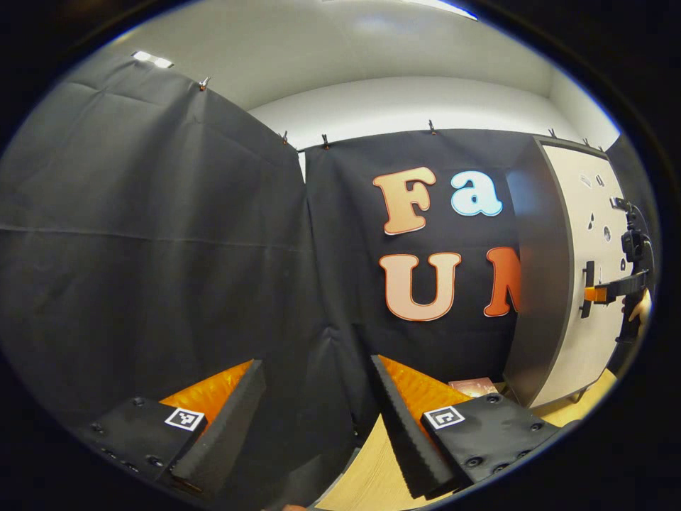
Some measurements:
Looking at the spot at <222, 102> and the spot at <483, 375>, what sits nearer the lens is the spot at <222, 102>.
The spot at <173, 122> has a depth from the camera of thirteen inches.
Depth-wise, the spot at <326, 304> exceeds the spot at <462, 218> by seven inches.
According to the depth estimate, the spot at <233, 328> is twenty-one inches from the camera.
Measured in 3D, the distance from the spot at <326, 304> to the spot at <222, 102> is forty inches.
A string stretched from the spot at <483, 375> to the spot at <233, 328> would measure forty inches.
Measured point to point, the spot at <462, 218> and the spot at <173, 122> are forty-one inches apart.
